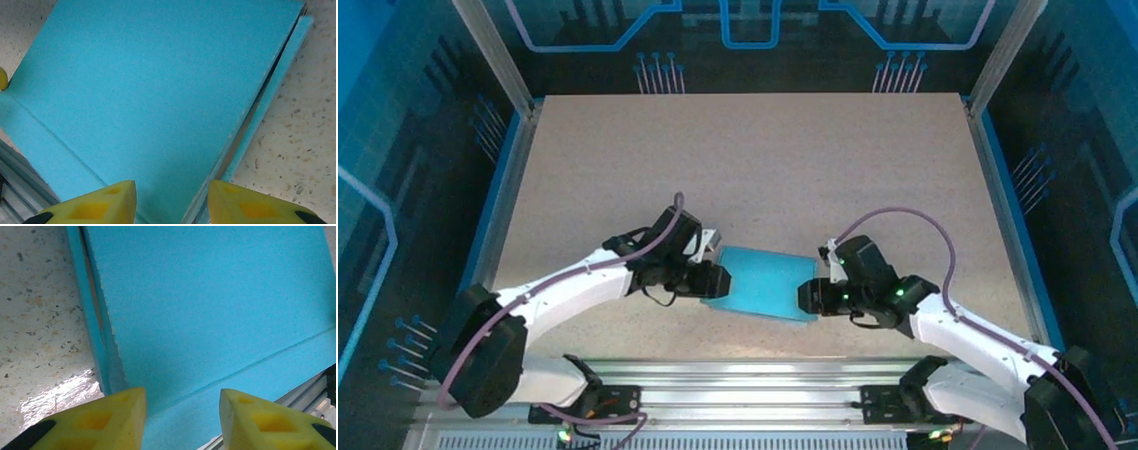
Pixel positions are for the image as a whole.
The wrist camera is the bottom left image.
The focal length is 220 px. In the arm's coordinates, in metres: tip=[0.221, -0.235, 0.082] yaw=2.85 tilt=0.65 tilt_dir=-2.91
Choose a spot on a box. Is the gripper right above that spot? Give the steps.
Box: at (213, 286)
Going straight down, the gripper lands at: (162, 383)
Error right in the image ≈ 0.037 m
Error up in the image ≈ 0.048 m
Image right, in the arm's axes = (cos(yaw), sin(yaw)) = (cos(2.85), sin(2.85)) = (-0.958, 0.287)
Image up, in the arm's axes = (-sin(yaw), cos(yaw)) = (-0.287, -0.958)
Move = error right * image right + error up * image up = 0.037 * (-0.958, 0.287) + 0.048 * (-0.287, -0.958) = (-0.049, -0.035) m
Goal = tip + move = (0.221, -0.235) + (-0.049, -0.035) = (0.172, -0.270) m
Length of the move = sqrt((-0.049)^2 + (-0.035)^2) = 0.060 m
Lined up (within 0.02 m)? 0.060 >= 0.02, so no
